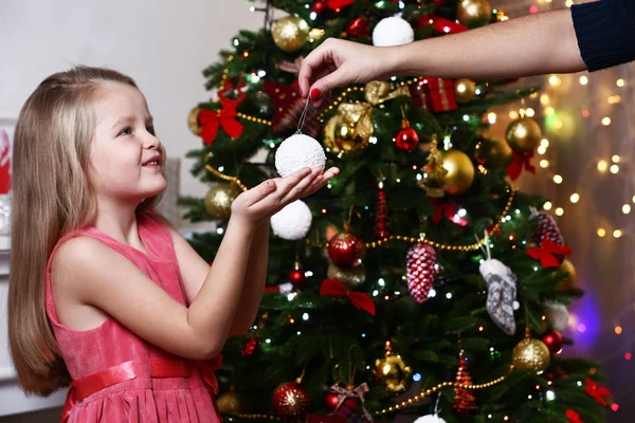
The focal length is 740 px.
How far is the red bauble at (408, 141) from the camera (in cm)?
198.7
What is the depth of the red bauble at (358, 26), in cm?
213.9
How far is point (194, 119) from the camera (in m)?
2.365
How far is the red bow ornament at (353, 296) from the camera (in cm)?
195.7
